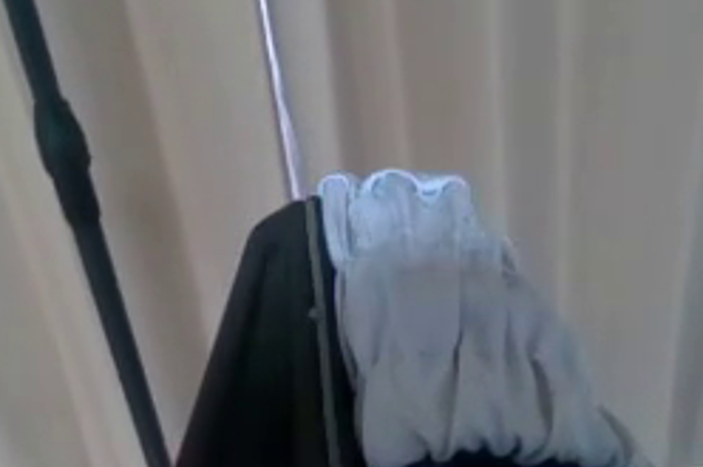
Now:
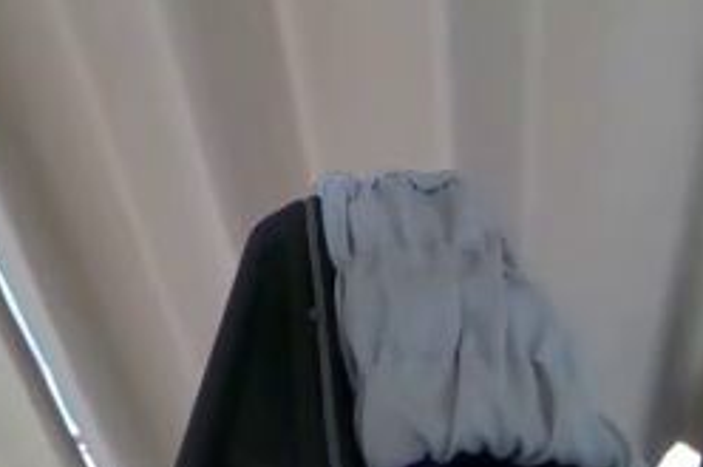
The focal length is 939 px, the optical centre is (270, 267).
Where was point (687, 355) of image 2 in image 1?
out of view
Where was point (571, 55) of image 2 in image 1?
out of view
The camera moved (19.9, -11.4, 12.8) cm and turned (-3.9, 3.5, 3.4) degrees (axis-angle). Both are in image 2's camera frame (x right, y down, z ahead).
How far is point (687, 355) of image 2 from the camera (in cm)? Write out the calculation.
Same point in image 1: out of view, so can't triangulate
Estimated depth ≈ 103.7 cm
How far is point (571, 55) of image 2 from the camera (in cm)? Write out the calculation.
Same point in image 1: out of view, so can't triangulate
Estimated depth ≈ 79.3 cm
